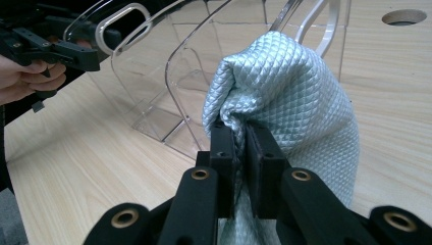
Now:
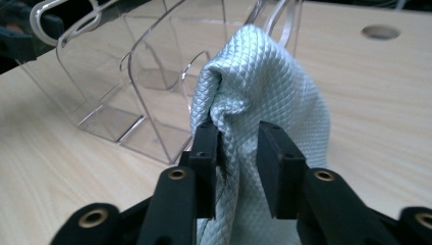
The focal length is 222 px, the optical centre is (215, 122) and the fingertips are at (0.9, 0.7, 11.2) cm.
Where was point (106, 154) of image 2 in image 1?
[153, 153]
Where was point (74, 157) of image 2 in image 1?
[125, 157]
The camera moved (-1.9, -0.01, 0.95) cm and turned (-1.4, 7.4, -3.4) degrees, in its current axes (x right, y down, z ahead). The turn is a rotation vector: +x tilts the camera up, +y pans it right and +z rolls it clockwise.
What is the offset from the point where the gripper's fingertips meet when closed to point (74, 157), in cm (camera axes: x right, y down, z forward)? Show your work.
Match in image 1: (125, 157)
Lens distortion: too large to triangulate
Depth: about 25.6 cm
Right of the camera: about -16.4 cm
Down from the camera: about 4.1 cm
Offset = (right, down, depth) - fingertips = (-16.4, 4.1, 25.6) - (0.9, 0.7, 11.2) = (-17.3, 3.4, 14.4) cm
Between the fingers? no
